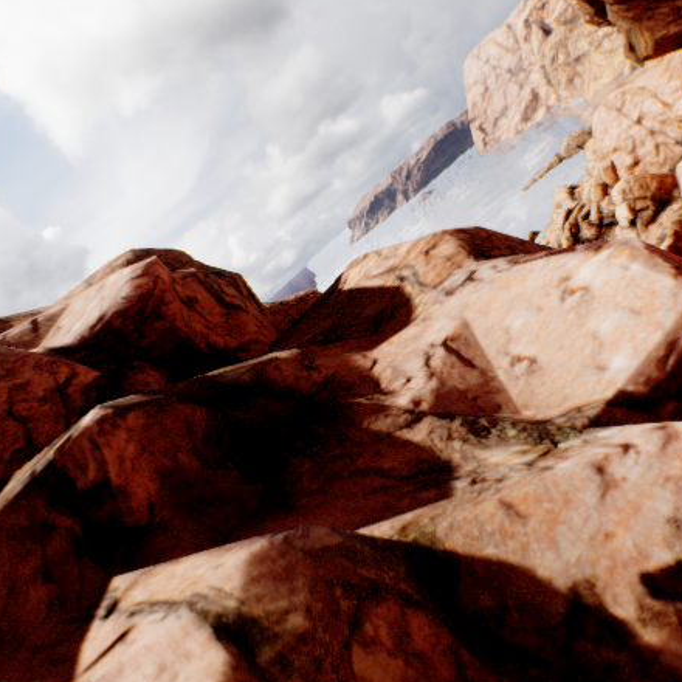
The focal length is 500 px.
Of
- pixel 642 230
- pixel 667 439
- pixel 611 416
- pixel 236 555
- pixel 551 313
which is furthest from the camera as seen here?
pixel 642 230

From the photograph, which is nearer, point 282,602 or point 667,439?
point 282,602

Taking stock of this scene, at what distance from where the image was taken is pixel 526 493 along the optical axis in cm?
691

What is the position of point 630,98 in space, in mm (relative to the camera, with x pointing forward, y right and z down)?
(35744, 21479, -18026)

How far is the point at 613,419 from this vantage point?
910 centimetres

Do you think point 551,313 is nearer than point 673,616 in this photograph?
No

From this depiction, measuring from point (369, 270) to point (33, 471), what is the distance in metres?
13.7

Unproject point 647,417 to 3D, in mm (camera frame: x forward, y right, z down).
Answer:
(9312, 5833, 1452)

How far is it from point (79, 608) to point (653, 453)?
838 cm

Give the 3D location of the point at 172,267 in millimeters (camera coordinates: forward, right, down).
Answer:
(23611, -7924, -3507)

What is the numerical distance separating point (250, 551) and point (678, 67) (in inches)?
1611

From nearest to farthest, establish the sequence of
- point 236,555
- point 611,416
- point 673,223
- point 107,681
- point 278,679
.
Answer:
point 278,679
point 107,681
point 236,555
point 611,416
point 673,223

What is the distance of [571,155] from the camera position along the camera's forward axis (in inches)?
3028

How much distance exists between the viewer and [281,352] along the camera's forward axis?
14876mm

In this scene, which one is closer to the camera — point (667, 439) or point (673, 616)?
point (673, 616)

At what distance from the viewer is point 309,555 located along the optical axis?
6.27 m

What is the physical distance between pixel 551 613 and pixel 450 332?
8.03m

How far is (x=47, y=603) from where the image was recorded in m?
7.80

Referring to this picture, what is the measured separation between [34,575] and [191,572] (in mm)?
3668

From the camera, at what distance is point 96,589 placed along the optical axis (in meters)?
7.67

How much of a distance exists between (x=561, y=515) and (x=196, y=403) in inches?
318

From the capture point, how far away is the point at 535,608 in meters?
5.97

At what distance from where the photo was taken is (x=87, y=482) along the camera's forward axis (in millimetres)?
8984
